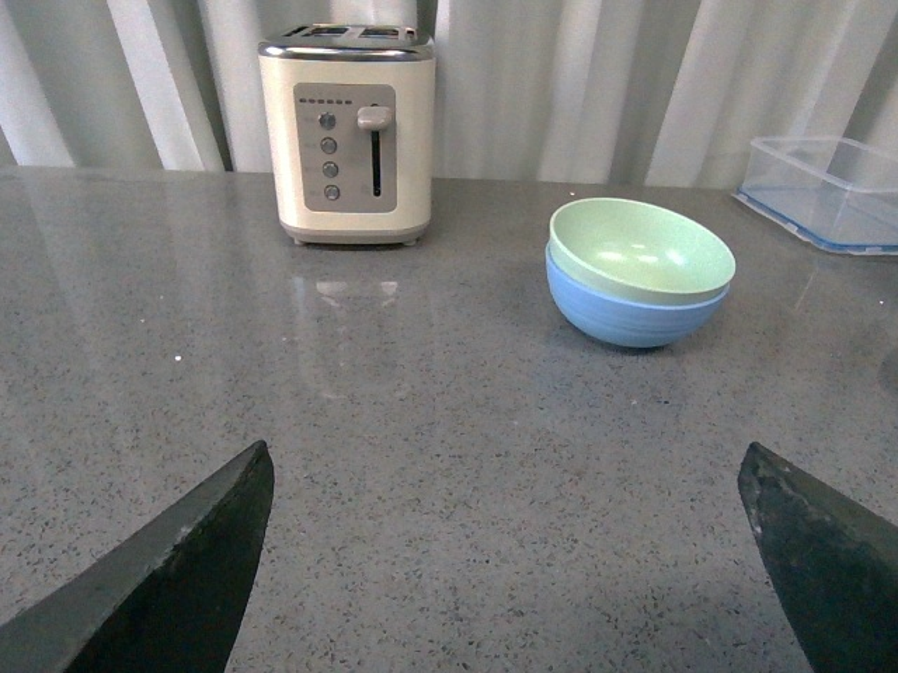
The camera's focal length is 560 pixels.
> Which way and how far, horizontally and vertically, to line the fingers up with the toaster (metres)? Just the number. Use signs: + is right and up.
-0.092, 0.021
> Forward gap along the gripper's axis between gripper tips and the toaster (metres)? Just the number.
0.428
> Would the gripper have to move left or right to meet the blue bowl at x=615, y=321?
right
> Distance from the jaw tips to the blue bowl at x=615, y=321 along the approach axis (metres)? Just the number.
0.265
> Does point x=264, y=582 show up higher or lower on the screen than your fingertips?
lower
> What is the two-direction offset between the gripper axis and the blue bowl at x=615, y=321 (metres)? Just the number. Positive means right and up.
0.107, -0.110
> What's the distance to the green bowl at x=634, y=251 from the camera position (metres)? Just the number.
0.479
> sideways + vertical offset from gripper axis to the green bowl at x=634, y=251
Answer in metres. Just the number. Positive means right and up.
0.151, -0.101
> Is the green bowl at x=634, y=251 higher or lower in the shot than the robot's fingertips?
higher
